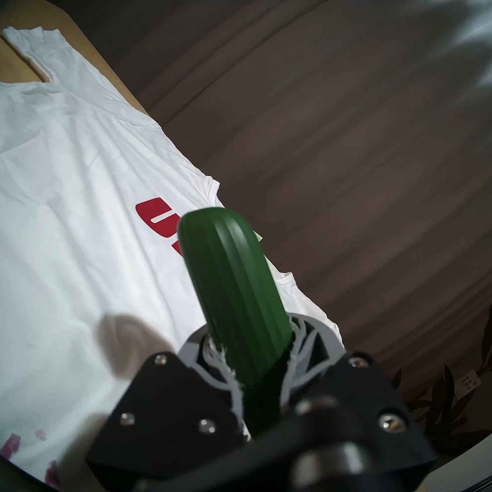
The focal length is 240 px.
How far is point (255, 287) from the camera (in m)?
0.09
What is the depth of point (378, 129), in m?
0.92
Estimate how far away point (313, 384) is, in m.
0.07
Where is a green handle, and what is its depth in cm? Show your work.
Position in the image: (233, 284)
Opposite edges: (208, 328), (280, 301)
Size in the image = sqrt((280 - 208)**2 + (328 - 301)**2) = 77 px
Real size ~ 3.0 cm
Depth = focal length * real size / size in the image = 240 * 3.0 / 77 = 9.4 cm
